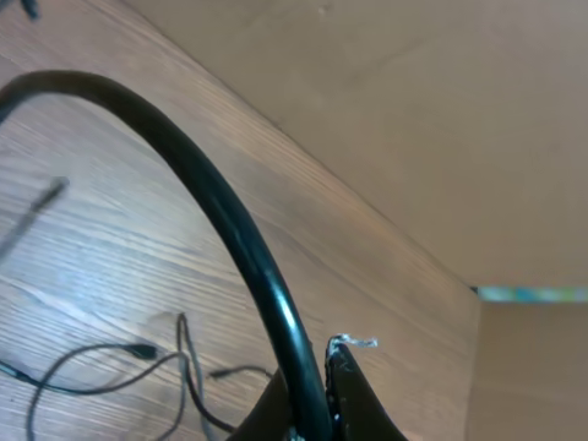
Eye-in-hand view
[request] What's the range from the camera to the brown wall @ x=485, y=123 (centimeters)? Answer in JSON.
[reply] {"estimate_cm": 52.6}
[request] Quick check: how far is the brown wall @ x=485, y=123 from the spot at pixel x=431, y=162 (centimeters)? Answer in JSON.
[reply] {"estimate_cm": 12.1}
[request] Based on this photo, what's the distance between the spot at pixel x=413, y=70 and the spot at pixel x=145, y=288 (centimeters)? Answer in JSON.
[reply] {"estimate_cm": 43.9}
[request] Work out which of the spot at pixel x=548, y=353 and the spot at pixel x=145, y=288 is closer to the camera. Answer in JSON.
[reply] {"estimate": "spot at pixel x=145, y=288"}
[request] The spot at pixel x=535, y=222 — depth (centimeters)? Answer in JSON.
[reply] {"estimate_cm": 67.4}
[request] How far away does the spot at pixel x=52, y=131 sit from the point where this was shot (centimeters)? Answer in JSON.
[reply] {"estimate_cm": 48.3}
